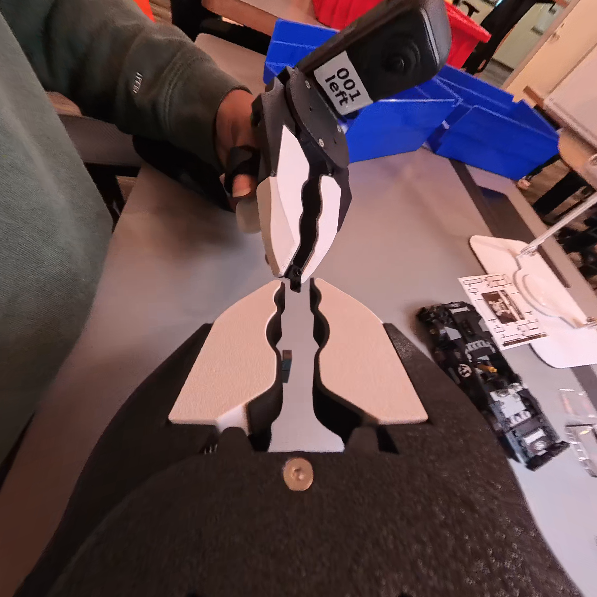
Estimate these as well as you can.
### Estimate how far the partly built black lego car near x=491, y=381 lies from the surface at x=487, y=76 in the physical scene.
640.6 centimetres.

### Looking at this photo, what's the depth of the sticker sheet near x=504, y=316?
34.1 centimetres.

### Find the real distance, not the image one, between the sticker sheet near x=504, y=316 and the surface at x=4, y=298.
47.9 centimetres.

